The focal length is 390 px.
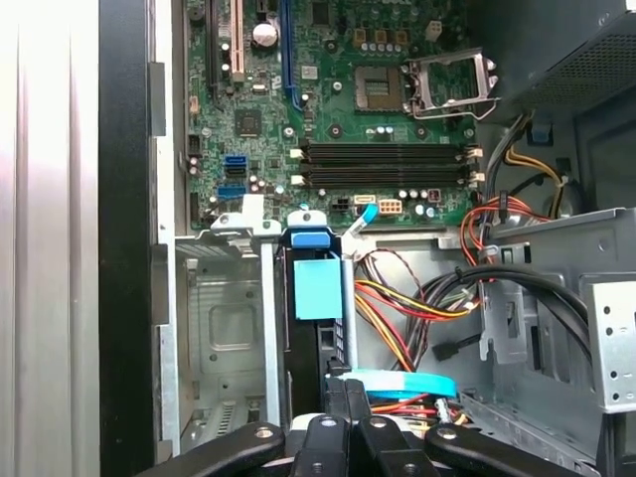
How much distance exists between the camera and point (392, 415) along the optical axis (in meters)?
0.170

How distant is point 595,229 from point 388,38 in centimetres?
22.8

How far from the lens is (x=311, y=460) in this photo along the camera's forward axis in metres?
0.088

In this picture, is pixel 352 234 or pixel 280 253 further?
pixel 352 234

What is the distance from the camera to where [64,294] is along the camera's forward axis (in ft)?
1.005

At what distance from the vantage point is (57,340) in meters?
0.303

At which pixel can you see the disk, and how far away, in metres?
[318,284], 0.174 metres

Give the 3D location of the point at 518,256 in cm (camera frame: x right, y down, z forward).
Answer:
(15.3, 1.0, 29.8)

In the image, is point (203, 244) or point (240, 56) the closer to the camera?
point (203, 244)

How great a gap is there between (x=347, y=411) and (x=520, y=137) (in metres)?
0.297

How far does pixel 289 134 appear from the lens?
31.9 centimetres

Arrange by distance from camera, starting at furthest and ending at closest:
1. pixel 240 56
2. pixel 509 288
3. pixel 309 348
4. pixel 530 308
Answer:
pixel 530 308, pixel 240 56, pixel 509 288, pixel 309 348

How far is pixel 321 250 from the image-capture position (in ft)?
0.591

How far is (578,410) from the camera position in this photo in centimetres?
24.1

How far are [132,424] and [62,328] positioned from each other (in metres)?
0.208

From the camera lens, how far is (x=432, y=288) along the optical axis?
293mm

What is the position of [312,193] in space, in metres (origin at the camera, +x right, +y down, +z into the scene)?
(-0.004, -0.041, 0.317)

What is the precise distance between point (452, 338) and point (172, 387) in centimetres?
25.6
